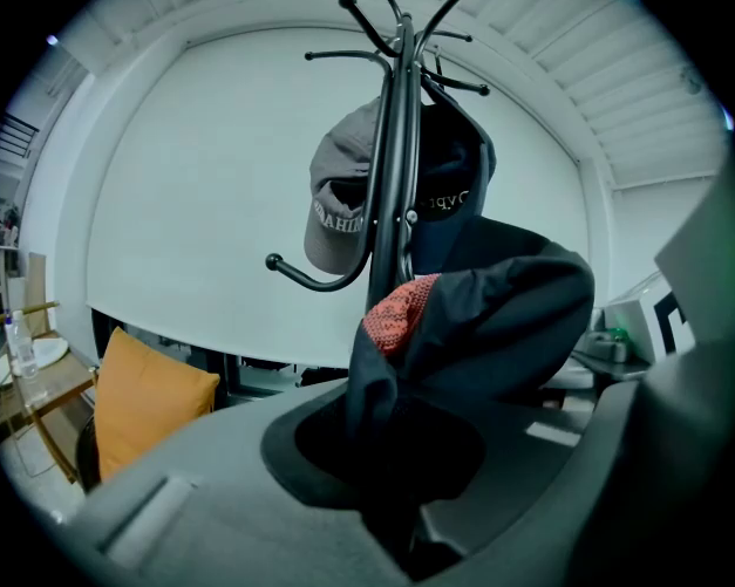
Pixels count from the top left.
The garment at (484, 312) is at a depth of 9 cm.
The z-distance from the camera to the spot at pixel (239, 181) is 44 cm.
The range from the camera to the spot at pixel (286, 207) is 48 cm.
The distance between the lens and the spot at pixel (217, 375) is 30 cm.
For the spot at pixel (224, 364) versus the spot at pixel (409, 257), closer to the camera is the spot at pixel (409, 257).
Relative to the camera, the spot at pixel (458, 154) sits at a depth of 16 cm.
